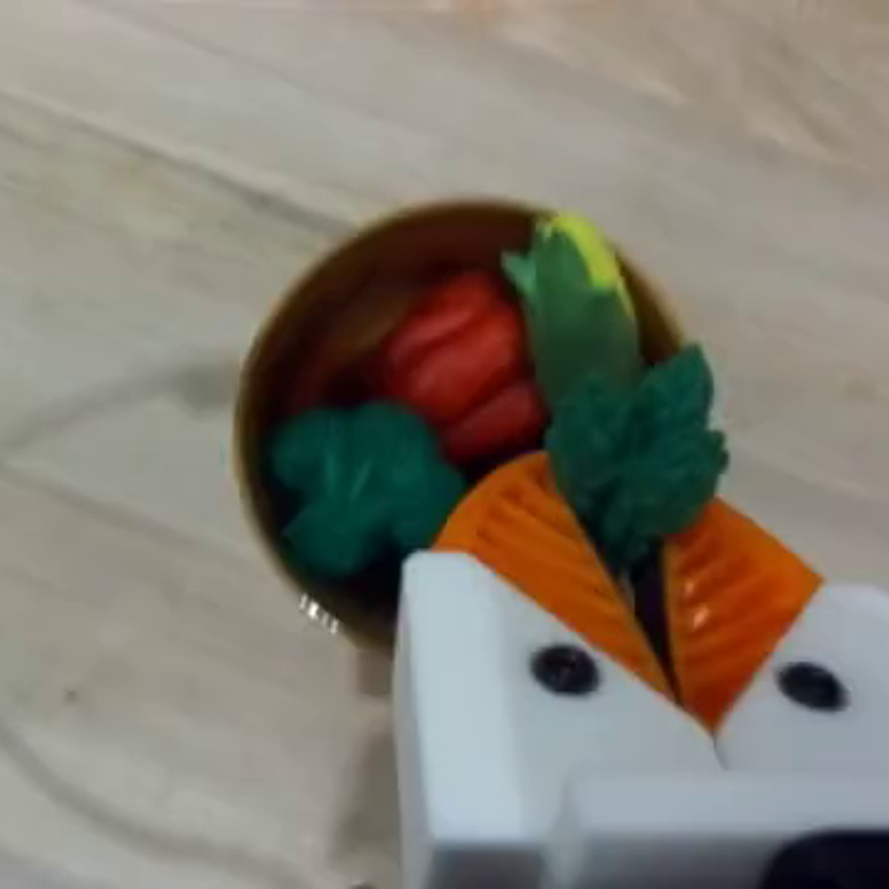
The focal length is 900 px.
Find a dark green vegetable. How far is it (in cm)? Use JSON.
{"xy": [364, 470], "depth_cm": 27.7}
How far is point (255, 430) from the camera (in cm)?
27.9
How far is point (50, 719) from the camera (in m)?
0.35
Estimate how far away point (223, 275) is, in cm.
36.1
